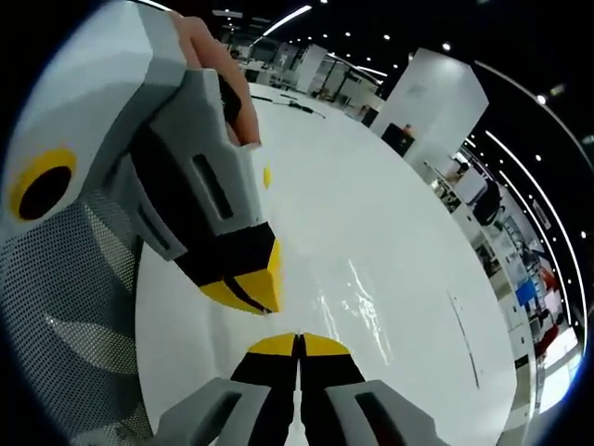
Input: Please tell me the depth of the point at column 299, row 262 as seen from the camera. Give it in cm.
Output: Its depth is about 26.2 centimetres.
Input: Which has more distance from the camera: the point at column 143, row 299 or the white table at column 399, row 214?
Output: The farther one is the white table at column 399, row 214.
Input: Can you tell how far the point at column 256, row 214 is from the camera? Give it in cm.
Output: I'd say 7.4 centimetres.
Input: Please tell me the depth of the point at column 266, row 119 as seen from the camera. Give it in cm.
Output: It's about 57.8 centimetres away.
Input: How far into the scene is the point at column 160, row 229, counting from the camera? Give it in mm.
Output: Approximately 79 millimetres.
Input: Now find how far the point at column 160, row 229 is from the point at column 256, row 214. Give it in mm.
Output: About 52 millimetres.
